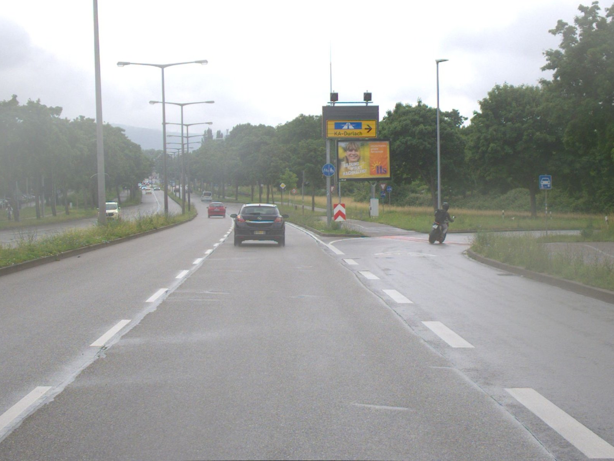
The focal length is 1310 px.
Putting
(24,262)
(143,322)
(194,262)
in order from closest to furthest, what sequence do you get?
1. (143,322)
2. (24,262)
3. (194,262)

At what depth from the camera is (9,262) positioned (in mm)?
25256

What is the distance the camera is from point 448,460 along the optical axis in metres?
7.62

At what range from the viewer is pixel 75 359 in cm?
1199

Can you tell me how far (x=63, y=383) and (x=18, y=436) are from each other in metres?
2.26

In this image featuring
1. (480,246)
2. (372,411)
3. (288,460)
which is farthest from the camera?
(480,246)

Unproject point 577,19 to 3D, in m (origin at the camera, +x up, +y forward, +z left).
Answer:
(9.90, 62.29, -12.79)

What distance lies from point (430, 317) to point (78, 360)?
5.99m

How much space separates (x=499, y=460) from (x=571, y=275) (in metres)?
17.2

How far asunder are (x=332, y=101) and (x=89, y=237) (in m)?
25.6

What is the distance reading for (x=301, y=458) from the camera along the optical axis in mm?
7658

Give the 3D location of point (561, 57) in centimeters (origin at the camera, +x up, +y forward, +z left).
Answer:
(796, 6133, -1184)

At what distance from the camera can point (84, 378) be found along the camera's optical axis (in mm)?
10718

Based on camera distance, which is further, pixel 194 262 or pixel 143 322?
pixel 194 262

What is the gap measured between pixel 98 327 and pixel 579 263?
42.8 feet

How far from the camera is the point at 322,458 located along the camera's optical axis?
7670mm

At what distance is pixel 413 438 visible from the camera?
8.30m

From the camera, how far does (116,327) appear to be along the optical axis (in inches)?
583

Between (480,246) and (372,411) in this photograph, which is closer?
(372,411)

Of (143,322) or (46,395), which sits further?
(143,322)

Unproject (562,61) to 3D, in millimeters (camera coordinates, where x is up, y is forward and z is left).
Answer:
(7781, 61326, -11859)

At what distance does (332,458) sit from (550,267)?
19.6 m

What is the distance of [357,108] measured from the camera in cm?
5695
